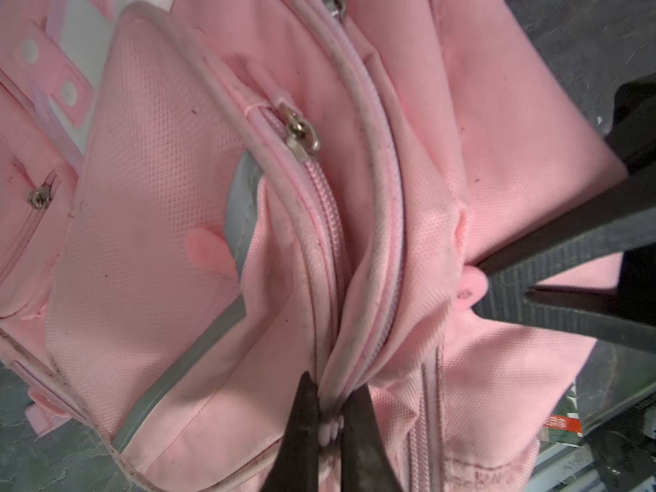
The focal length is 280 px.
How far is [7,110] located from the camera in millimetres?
173

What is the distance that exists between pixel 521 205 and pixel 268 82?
7.8 centimetres

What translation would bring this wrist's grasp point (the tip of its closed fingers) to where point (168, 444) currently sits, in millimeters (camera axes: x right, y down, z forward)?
(-69, 33, 27)

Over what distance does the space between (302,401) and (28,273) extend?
0.725ft

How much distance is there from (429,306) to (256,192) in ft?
0.17

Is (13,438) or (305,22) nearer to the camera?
(305,22)

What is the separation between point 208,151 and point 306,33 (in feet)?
0.13

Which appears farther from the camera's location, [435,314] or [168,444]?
[168,444]

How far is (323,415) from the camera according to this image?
0.256ft

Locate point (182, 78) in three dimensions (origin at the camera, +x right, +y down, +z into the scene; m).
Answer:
(-0.042, -0.045, 0.078)

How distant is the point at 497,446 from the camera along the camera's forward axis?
0.09 metres

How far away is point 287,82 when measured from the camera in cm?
7.5

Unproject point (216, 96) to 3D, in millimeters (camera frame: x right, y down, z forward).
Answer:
(-30, -38, 73)

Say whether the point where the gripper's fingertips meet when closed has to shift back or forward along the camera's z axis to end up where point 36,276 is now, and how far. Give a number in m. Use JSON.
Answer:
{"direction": "forward", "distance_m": 0.088}

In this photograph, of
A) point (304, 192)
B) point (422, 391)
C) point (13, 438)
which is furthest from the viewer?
point (13, 438)

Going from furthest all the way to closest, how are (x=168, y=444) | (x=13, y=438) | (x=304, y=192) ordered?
(x=13, y=438) → (x=168, y=444) → (x=304, y=192)

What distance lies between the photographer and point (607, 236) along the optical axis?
0.225 ft

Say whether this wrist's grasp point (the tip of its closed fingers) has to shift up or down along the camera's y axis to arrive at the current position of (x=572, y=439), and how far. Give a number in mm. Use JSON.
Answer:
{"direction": "down", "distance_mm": 155}

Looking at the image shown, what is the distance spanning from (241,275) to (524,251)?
0.271ft

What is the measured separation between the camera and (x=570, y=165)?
7.5cm

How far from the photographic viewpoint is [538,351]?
0.09m

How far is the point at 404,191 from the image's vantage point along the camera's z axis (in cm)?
6.9

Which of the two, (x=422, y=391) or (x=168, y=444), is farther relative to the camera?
(x=168, y=444)

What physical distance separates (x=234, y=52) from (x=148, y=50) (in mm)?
27

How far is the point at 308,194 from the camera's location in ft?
0.22

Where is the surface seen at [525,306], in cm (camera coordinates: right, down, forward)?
(6.0, 1.7, 8.4)

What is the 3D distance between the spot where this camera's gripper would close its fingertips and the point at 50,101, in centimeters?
22.1
